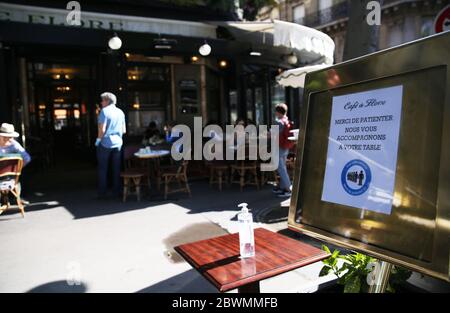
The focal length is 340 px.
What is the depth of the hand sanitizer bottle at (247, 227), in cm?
189.1
